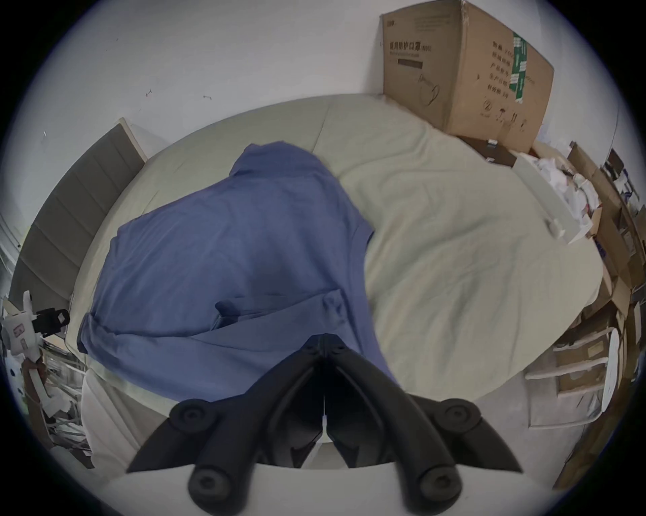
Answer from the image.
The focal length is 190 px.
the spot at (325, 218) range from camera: 247 millimetres
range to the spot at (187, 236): 276 millimetres
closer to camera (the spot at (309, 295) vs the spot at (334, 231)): the spot at (309, 295)
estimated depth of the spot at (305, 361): 77 millimetres
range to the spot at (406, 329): 178 millimetres
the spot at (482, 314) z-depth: 171 millimetres
